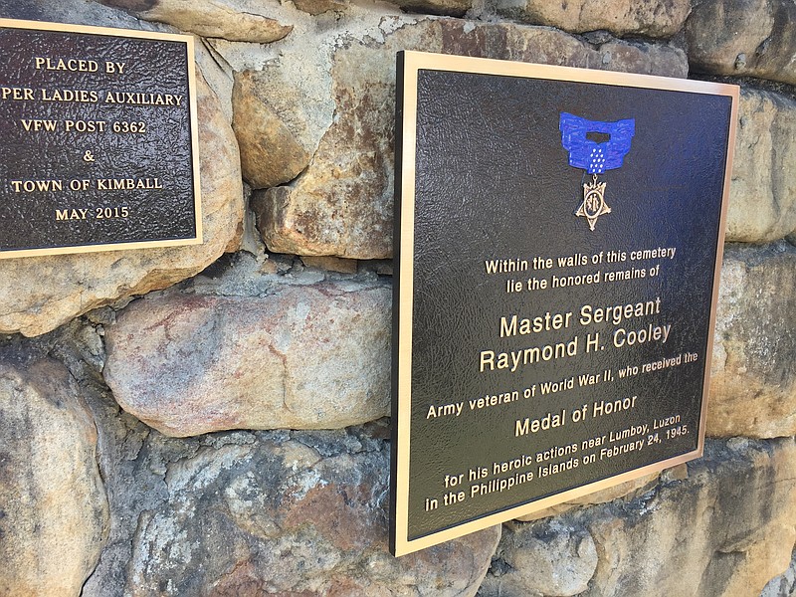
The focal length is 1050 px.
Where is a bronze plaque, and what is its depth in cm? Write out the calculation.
Location: (550, 283)
Edges: (498, 521), (594, 72)
Apparent size = sqrt((594 - 498)**2 + (521 - 72)**2) = 459 px
True size ~ 58.1 cm
Depth = focal length * true size / apparent size = 1050 * 58.1 / 459 = 132.9 cm
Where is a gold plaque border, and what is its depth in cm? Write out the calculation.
Location: (406, 278)
Edges: (446, 540), (565, 67)
Apparent size = sqrt((565 - 446)**2 + (540 - 67)**2) = 488 px
True size ~ 58.2 cm
Depth = focal length * true size / apparent size = 1050 * 58.2 / 488 = 125.2 cm
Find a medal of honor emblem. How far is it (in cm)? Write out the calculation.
Location: (595, 156)
Edges: (593, 229), (596, 120)
Apparent size = sqrt((596 - 593)**2 + (229 - 120)**2) = 109 px
True size ~ 13.8 cm
Depth = focal length * true size / apparent size = 1050 * 13.8 / 109 = 132.9 cm
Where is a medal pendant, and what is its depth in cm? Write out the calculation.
Location: (593, 202)
Edges: (590, 229), (596, 174)
Apparent size = sqrt((596 - 590)**2 + (229 - 174)**2) = 55 px
True size ~ 7.0 cm
Depth = focal length * true size / apparent size = 1050 * 7.0 / 55 = 133.6 cm
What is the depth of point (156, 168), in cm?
115.2
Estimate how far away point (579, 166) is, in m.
1.325
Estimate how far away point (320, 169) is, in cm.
124.7
